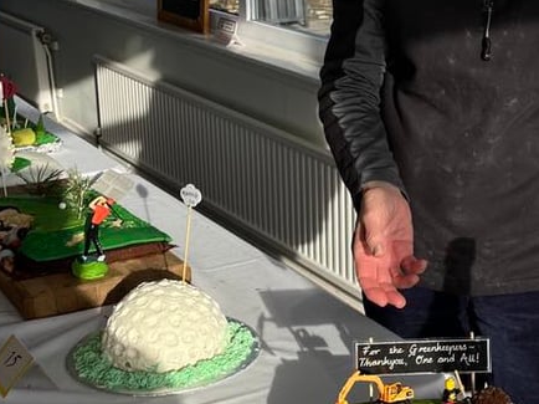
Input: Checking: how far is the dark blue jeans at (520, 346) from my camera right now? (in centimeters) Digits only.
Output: 223.0
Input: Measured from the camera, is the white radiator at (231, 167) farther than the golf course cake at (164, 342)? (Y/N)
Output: Y
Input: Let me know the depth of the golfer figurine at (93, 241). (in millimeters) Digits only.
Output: 2274
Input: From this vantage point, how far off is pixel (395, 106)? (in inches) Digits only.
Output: 86.9
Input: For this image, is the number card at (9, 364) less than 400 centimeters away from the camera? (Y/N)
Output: Y
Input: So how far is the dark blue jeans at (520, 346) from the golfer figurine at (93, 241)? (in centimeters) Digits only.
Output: 68.4
